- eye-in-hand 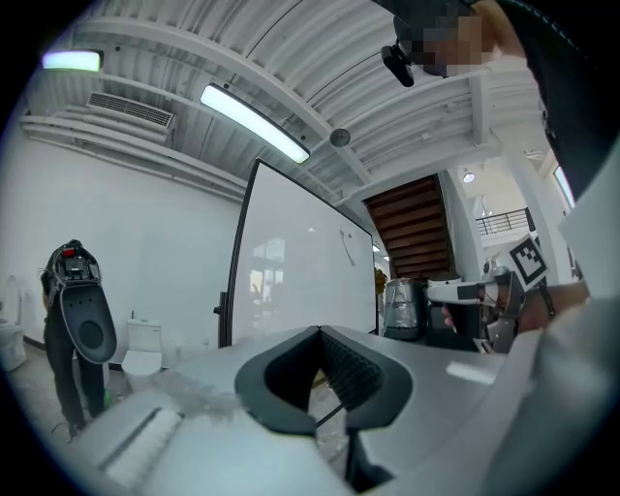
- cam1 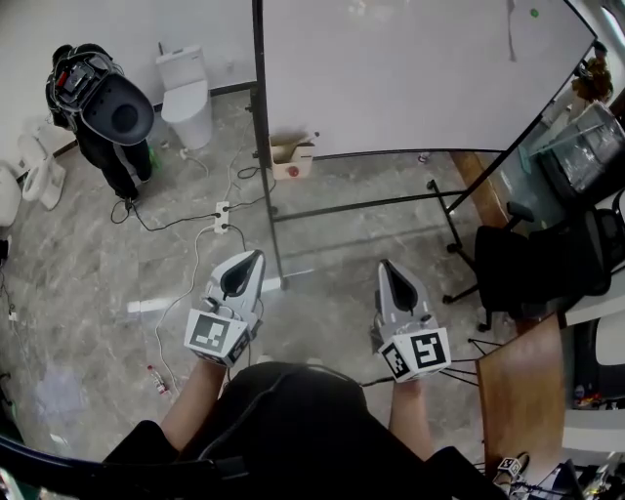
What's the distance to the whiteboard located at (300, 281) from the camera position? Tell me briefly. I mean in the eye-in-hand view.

0.65 m or so.

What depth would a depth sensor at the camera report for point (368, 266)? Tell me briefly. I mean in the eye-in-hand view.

Roughly 1.20 m from the viewpoint.

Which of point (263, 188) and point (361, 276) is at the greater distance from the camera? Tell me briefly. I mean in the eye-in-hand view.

Point (361, 276) is further.

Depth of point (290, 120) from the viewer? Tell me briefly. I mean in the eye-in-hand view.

I'd say 1.27 m.

